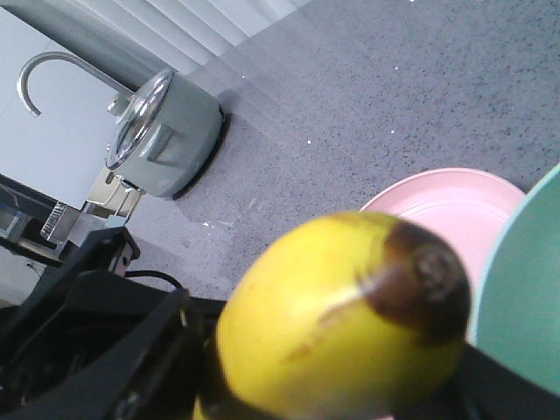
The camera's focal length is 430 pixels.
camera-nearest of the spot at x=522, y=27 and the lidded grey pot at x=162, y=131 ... the spot at x=522, y=27
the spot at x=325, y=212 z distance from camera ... 49.1 centimetres
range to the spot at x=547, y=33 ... 37.6 centimetres
